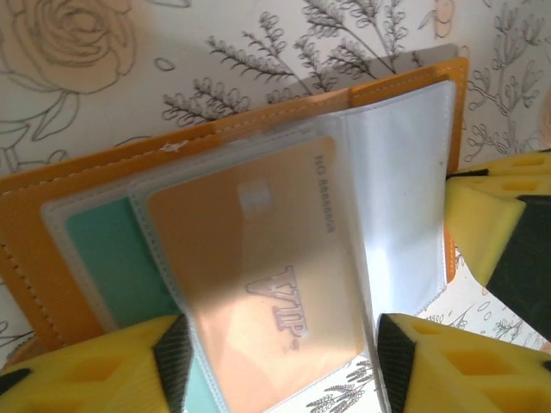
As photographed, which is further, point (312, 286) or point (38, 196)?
point (312, 286)

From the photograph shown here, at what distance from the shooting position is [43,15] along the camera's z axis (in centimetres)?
7.0

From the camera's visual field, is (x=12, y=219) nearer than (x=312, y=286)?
Yes

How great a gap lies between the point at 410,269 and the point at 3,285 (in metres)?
0.131

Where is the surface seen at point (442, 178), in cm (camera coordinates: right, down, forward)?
(6.4, -1.1, 12.9)

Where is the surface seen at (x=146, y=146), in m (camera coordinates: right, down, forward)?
(-0.033, -0.015, 0.084)

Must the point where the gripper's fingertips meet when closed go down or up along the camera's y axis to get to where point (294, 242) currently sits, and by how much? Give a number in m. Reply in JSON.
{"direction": "up", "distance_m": 0.024}

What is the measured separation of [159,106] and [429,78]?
0.094 metres

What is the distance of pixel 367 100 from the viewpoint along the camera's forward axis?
10.8cm

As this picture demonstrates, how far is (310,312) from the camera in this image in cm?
11.1

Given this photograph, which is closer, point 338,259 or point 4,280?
point 4,280

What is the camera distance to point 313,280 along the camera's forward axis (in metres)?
0.107

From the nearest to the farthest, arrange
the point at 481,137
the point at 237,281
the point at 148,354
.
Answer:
the point at 148,354, the point at 237,281, the point at 481,137

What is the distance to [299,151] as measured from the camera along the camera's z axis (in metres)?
0.091

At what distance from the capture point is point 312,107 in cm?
10.1

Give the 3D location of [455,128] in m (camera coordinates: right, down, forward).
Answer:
(0.074, -0.033, 0.139)

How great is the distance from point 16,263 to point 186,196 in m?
0.041

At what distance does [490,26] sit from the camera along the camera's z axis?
134 mm

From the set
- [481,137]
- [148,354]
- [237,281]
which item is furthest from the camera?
[481,137]

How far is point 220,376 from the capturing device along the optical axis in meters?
0.106

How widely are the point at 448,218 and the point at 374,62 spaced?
69 mm

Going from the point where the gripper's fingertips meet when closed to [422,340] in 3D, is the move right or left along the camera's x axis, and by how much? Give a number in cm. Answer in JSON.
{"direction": "right", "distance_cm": 2.9}

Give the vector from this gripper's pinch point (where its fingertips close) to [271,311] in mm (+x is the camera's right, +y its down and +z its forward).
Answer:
(-4, -2, 10)

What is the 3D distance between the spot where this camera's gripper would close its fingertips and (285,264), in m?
0.018

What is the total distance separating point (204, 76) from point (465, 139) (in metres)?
0.117

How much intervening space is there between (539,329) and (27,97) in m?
0.161

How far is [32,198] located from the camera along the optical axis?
0.074 meters
